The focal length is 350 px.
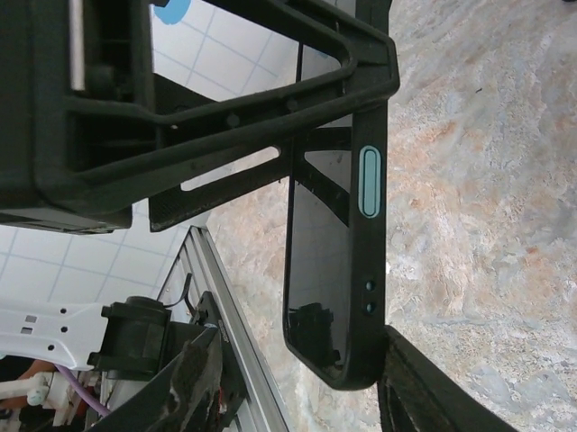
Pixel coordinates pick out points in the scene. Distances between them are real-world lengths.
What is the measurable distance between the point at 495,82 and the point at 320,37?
0.221 m

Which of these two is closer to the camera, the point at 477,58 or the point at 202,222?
the point at 477,58

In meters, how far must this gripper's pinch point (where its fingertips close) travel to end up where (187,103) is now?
0.112

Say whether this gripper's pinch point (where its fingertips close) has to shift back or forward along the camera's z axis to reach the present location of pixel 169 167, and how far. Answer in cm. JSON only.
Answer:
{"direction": "back", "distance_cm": 3.4}

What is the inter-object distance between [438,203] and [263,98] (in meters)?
0.219

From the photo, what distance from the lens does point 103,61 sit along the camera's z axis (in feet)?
0.205

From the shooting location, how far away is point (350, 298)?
0.084 metres

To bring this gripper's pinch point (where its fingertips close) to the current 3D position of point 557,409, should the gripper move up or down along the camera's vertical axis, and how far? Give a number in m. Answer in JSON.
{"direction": "down", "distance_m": 0.057}

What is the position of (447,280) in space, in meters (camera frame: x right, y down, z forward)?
(0.103, 0.042, 0.233)

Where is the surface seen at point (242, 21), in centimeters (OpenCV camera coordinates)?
(-8.5, -34.1, 61.1)

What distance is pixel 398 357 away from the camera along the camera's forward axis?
75 millimetres

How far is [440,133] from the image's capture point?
277mm

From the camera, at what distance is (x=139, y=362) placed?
1.222 ft

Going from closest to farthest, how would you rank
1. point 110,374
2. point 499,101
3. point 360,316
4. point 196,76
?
point 360,316
point 499,101
point 110,374
point 196,76

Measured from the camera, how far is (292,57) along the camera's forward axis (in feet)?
1.929

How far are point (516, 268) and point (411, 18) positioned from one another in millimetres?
277

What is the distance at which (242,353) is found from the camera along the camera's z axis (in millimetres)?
403

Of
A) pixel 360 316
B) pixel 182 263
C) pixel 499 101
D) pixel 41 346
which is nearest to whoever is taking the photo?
pixel 360 316

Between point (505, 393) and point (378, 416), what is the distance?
90 millimetres

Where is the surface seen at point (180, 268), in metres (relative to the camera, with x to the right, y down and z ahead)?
(-0.220, 0.103, 0.696)

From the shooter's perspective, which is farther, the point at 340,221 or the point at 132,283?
the point at 132,283

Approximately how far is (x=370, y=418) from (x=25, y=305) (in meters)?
0.332

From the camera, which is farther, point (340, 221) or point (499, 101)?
point (499, 101)

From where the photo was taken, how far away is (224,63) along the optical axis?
62.7cm

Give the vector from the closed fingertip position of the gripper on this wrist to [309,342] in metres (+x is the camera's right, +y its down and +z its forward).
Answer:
(0.004, 0.005, 0.016)

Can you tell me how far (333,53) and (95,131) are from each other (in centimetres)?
6.1

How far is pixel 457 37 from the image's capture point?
29.5 centimetres
